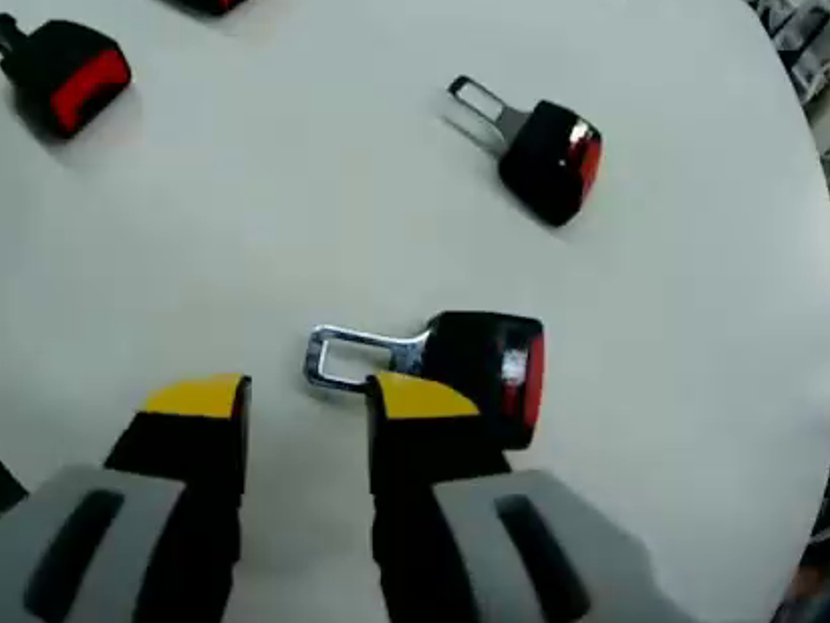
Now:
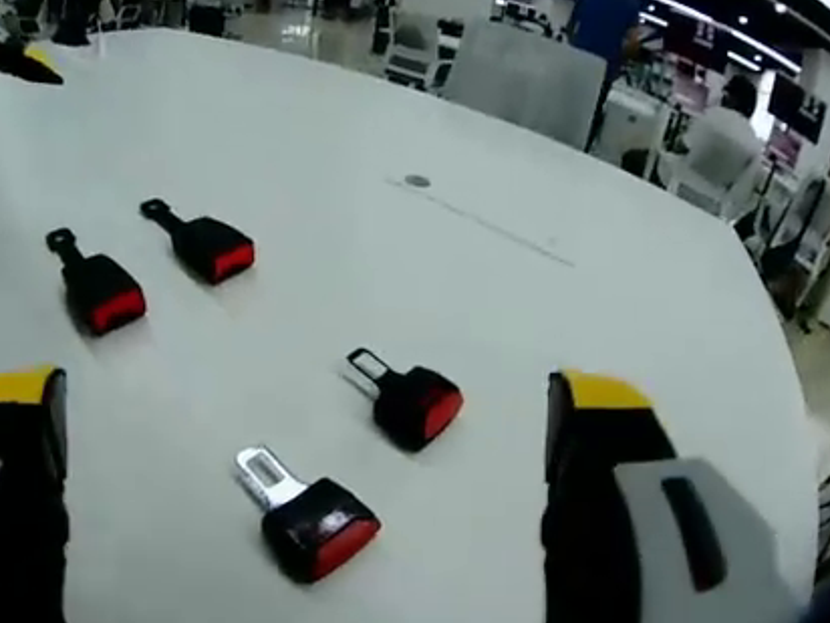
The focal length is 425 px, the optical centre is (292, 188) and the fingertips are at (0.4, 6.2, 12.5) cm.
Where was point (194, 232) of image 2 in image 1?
out of view
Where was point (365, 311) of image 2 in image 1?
[433, 23]
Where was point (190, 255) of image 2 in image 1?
out of view
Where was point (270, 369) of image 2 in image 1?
[337, 109]
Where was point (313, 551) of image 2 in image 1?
[516, 410]
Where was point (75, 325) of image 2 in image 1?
[32, 132]
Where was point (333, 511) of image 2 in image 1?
[503, 352]
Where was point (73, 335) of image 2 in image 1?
[32, 146]
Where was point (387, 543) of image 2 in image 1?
[562, 358]
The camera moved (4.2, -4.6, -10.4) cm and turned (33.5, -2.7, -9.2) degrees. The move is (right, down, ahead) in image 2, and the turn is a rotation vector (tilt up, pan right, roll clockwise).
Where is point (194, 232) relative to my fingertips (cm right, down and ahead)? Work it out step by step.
In image 1: out of view, so can't triangulate
Depth ≈ 37.7 cm
Right of the camera = (x − centre x) × depth / focal length = (194 − 292) × 37.7 / 425 = -8.7 cm
Down from the camera = (y − centre y) × depth / focal length = (232 − 188) × 37.7 / 425 = 3.9 cm
Offset = (right, down, depth) − fingertips = (-8.7, 3.9, 37.7) − (0.4, 6.2, 12.5) = (-9.1, -2.3, 25.2) cm
If I closed now, would that point be between the fingertips? no
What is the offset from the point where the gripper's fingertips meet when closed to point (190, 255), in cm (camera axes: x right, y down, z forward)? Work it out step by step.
In image 1: out of view, so can't triangulate
Depth ≈ 36.6 cm
Right of the camera ≈ -9.0 cm
Down from the camera ≈ 5.9 cm
Offset = (right, down, depth) − fingertips = (-9.0, 5.9, 36.6) − (0.4, 6.2, 12.5) = (-9.4, -0.3, 24.1) cm
If I closed now, would that point be between the fingertips? no
